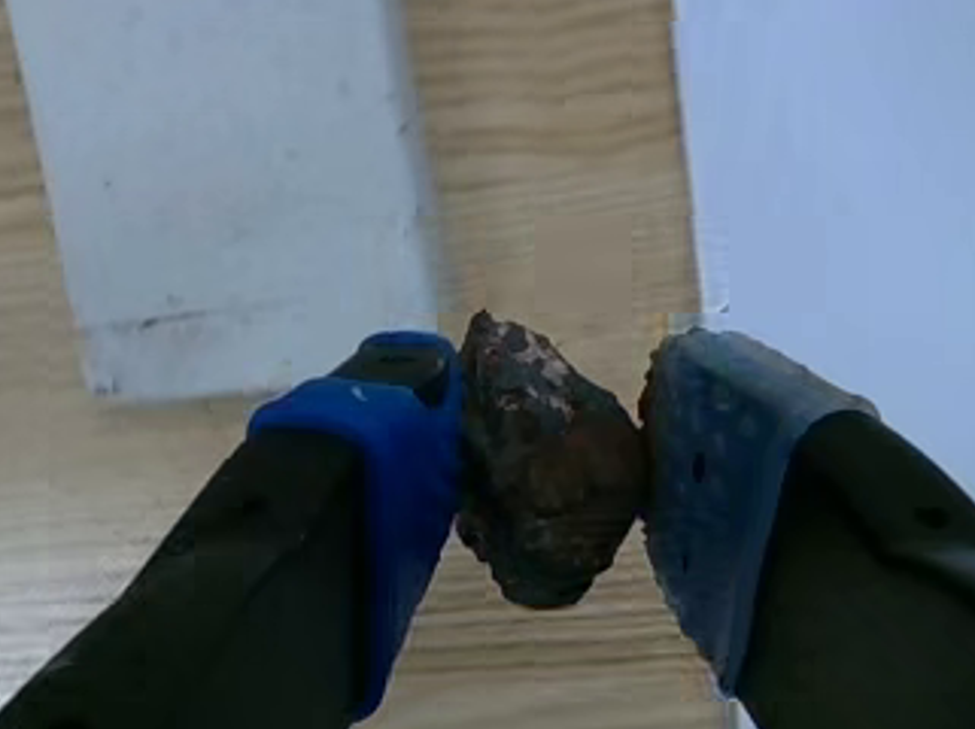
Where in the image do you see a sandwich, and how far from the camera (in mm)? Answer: The camera can't see the sandwich from here.
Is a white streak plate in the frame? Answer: yes
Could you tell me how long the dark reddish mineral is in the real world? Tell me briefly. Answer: The object referred to as the dark reddish mineral is roughly 32 mm long.
